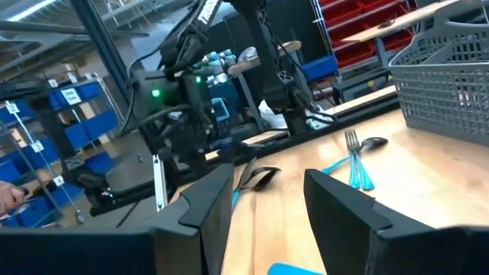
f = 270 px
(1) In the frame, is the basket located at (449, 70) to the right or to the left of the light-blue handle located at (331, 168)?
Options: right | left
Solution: right
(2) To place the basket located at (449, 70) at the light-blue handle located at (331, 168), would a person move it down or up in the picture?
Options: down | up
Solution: down
